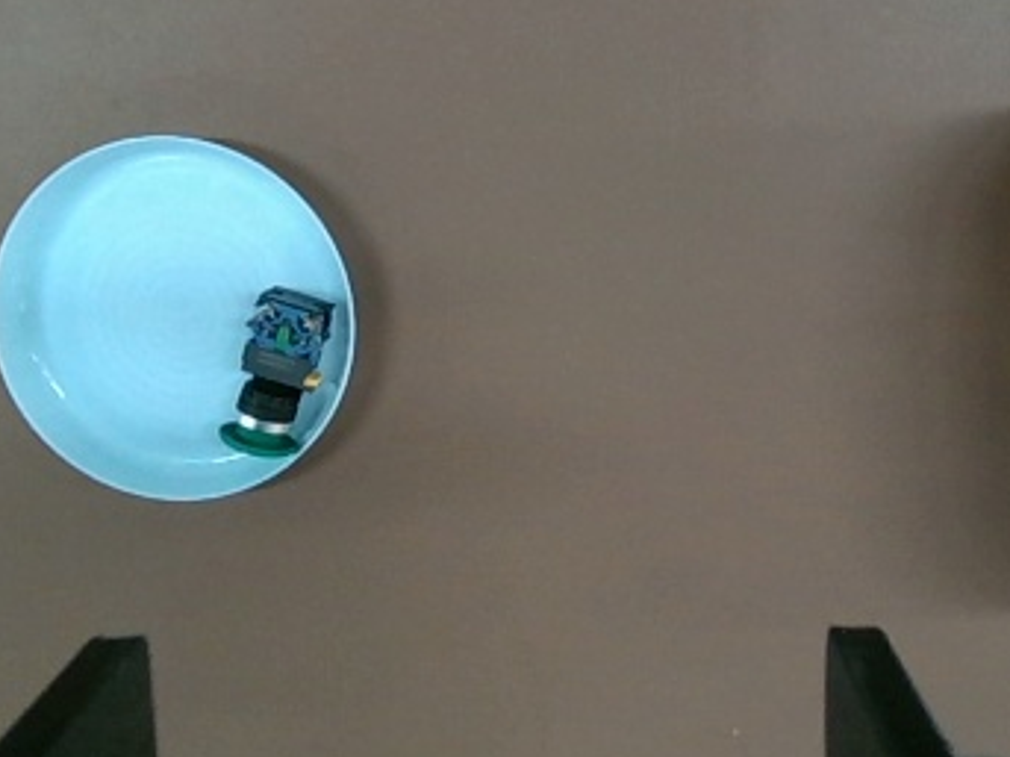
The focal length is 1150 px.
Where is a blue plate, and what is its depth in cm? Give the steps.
Location: (104, 357)
Edges: (173, 136), (173, 499)
Size in pixels = 499 − 136 = 363 px
Real size ≈ 18.4 cm
Distance from the camera = focal length × real size ÷ size in pixels = 1150 × 18.4 ÷ 363 = 58.3 cm
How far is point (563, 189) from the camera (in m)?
0.566
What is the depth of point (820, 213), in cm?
56.1
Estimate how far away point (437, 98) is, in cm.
56.4
